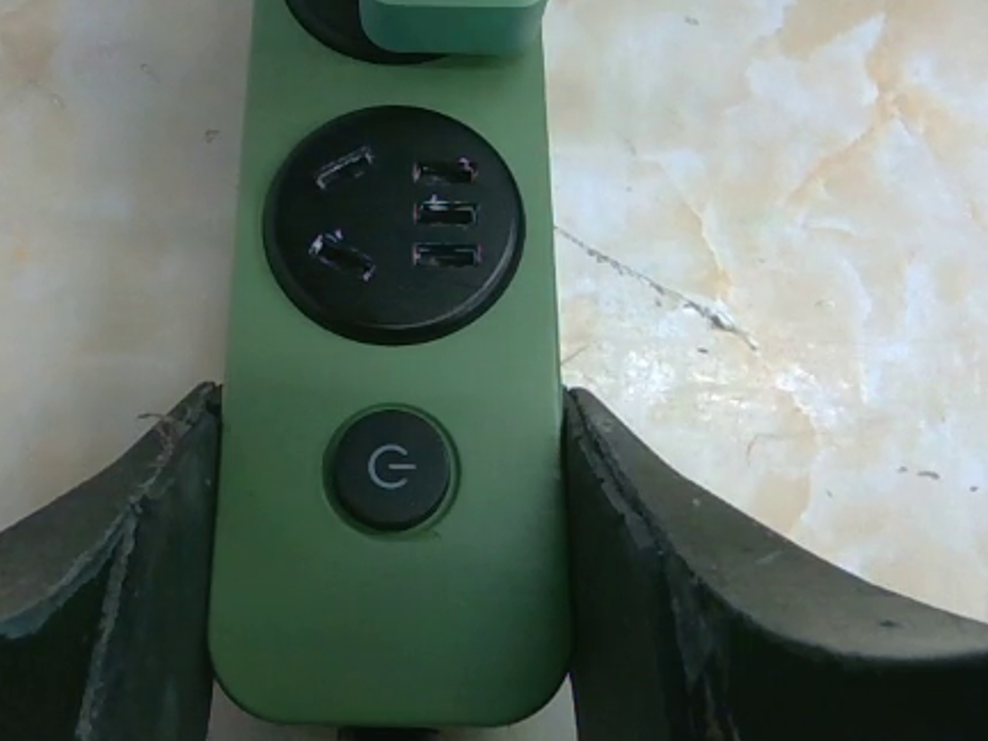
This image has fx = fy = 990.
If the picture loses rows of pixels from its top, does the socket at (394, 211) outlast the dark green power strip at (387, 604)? no
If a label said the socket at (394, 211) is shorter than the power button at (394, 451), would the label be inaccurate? yes
